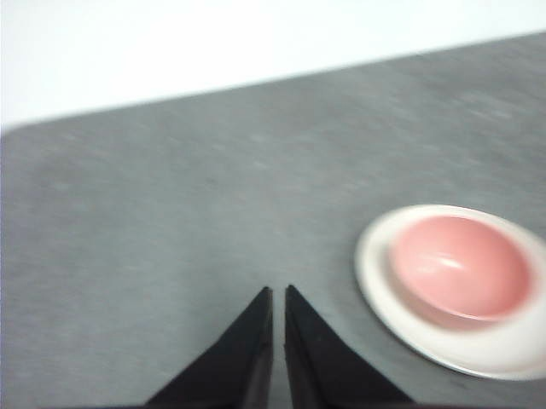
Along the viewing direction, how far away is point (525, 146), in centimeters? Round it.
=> Approximately 58 cm.
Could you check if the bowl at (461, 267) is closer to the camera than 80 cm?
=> yes
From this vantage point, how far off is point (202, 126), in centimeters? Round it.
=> Close to 67 cm.
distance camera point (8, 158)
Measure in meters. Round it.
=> Point (8, 158) sits about 0.62 m away.
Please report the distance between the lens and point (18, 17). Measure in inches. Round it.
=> I'd say 23 in.
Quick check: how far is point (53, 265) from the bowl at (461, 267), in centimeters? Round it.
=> It comes to 46 cm.
